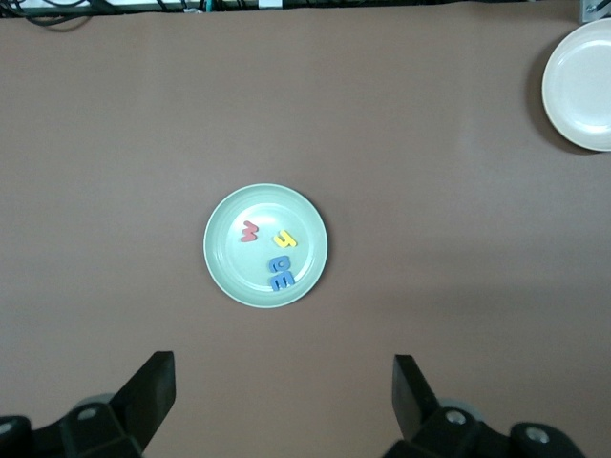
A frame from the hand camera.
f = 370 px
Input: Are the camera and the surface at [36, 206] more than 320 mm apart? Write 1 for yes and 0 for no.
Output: 1
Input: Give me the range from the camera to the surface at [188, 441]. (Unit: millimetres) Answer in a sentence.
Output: It's 636 mm away.
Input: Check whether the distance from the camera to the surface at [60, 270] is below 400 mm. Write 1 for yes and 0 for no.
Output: 0
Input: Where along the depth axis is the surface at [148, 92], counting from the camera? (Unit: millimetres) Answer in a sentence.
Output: The surface at [148, 92] sits about 616 mm away.
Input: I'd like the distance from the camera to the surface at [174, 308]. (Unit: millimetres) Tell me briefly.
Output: Somewhere near 628 mm.
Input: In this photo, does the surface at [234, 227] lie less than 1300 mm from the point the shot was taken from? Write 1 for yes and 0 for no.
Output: 1
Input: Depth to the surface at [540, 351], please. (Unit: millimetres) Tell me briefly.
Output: About 602 mm.
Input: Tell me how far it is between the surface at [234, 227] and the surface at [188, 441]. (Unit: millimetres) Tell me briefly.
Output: Somewhere around 381 mm.
